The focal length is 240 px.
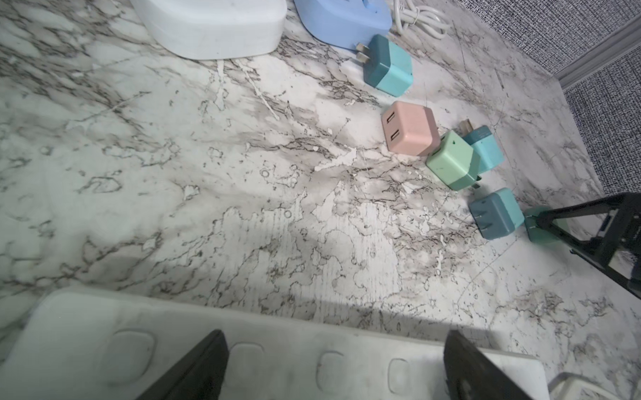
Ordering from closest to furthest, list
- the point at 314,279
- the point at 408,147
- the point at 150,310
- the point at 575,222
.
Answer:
the point at 150,310 < the point at 314,279 < the point at 408,147 < the point at 575,222

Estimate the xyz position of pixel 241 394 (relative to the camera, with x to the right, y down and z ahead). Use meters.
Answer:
(-0.032, 0.075, 0.097)

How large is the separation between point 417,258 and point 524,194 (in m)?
0.23

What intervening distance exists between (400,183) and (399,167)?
17 millimetres

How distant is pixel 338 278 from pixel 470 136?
8.48 inches

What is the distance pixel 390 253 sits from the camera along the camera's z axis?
0.19 meters

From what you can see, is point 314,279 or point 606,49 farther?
point 606,49

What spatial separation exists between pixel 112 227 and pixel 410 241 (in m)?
0.20

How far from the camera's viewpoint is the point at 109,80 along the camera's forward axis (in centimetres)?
15.0

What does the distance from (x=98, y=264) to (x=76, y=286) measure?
11mm

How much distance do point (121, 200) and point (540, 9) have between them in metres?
0.76

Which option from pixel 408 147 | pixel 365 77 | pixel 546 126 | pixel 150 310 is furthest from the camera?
pixel 546 126

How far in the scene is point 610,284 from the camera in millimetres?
333

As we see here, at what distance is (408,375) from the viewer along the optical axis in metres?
0.13

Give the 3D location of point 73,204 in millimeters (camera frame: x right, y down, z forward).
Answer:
(-120, 2, 124)

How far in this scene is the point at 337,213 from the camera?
181 mm

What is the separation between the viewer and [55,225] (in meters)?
0.12

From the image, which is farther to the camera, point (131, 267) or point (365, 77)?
point (365, 77)

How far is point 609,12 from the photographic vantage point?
1.561 ft

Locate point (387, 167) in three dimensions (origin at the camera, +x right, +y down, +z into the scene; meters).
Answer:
(0.064, -0.028, 0.220)

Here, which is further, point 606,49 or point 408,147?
point 606,49

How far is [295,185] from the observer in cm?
17.6

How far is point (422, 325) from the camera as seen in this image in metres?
0.18
